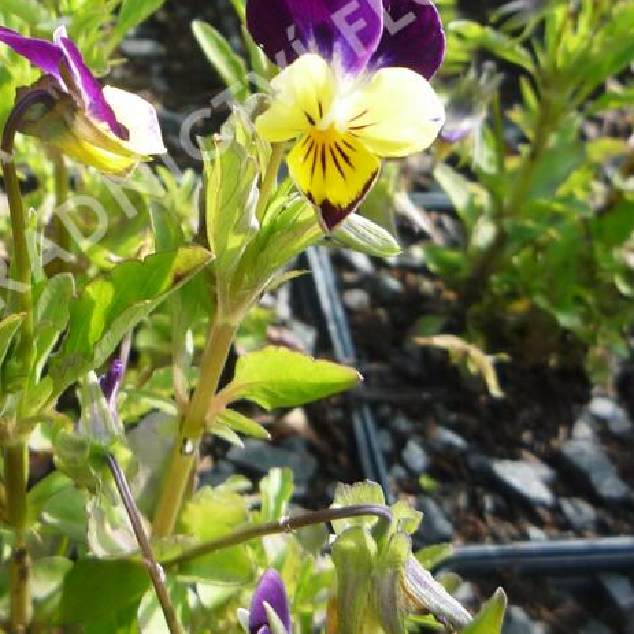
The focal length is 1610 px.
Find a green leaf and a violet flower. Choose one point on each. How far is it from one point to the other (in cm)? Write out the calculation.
Green leaf: pixel (286, 378), depth ≈ 23.4 cm
Violet flower: pixel (345, 75), depth ≈ 21.1 cm
Difference in the image plane ≈ 4.3 cm
Depth difference = 23.4 - 21.1 = 2.3 cm
Straight-line distance = √(difference in the image plane² + depth difference²) = √(4.3² + 2.3²) = 4.9 cm
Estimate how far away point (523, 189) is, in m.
0.350
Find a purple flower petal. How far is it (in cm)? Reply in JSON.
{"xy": [315, 13], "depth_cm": 20.8}
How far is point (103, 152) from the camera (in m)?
0.212
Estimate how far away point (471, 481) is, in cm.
34.2
